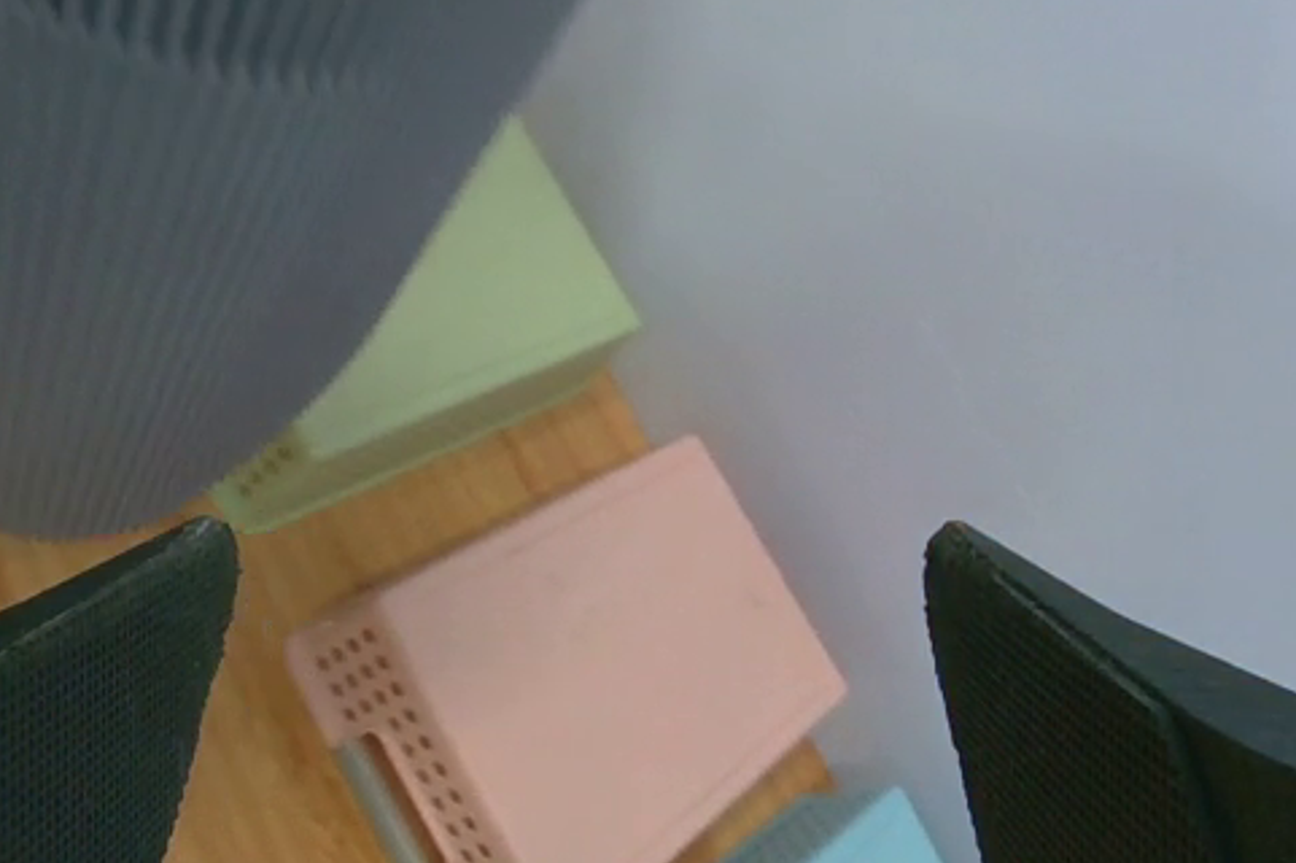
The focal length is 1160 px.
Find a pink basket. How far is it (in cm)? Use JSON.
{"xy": [580, 675], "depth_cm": 61.0}
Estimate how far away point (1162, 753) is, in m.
0.09
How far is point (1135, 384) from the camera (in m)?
0.61
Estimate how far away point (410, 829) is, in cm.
58.4
